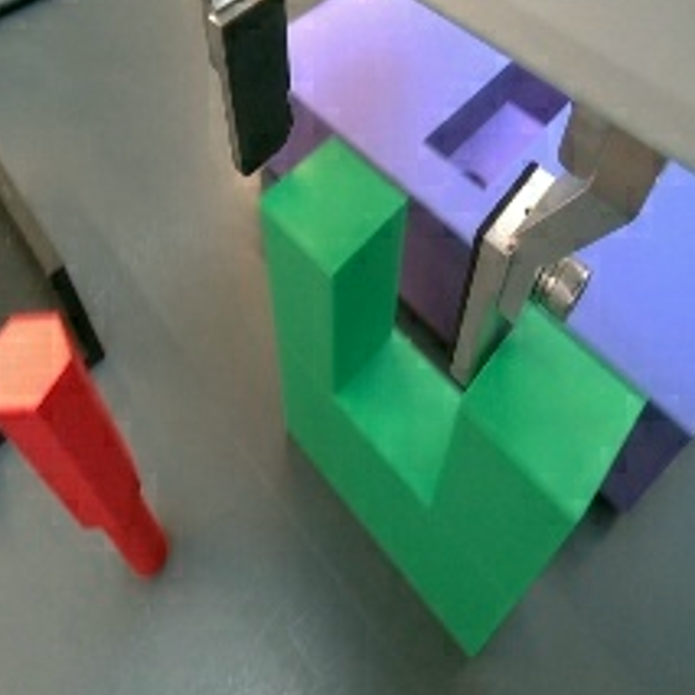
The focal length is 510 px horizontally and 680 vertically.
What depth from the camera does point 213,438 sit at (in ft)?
0.719

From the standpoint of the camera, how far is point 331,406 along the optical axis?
0.565 ft

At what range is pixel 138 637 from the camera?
0.183 m

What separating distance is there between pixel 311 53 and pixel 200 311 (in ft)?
0.369

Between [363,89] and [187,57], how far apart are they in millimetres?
169

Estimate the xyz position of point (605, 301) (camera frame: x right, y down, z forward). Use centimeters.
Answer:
(9.3, -1.2, 18.6)

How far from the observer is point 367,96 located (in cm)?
24.0

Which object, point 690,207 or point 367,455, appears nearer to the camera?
point 367,455

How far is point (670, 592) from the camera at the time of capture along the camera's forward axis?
19.5cm

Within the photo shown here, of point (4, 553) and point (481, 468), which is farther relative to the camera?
point (4, 553)

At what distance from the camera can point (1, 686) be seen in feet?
0.573

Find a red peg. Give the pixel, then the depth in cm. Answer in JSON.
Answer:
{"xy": [66, 435], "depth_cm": 12.3}

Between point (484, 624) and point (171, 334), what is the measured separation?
0.168 metres

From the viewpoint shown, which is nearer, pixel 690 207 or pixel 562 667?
pixel 562 667

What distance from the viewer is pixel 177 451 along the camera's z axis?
0.709 feet

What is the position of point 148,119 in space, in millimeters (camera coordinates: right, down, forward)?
(-126, -109, 316)

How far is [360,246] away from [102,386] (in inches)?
6.04

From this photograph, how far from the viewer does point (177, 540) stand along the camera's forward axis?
0.199 m
